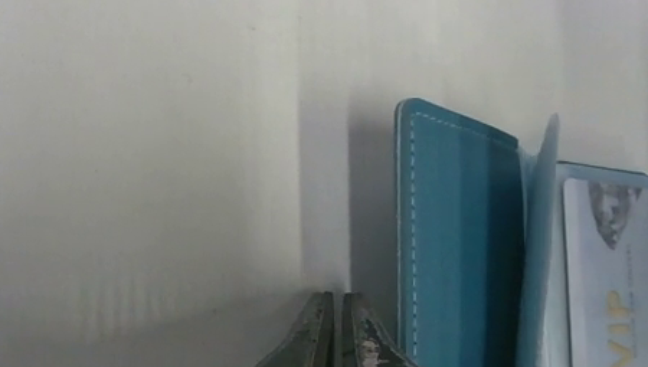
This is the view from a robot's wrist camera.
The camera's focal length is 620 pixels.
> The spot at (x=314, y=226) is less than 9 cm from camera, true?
no
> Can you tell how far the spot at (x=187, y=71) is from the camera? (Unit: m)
0.145 m
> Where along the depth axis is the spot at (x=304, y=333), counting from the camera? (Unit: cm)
11.0 cm
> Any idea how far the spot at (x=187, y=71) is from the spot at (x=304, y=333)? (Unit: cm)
6.8 cm
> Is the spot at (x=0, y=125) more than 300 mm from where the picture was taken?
no
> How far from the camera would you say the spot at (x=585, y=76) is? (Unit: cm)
23.4 cm
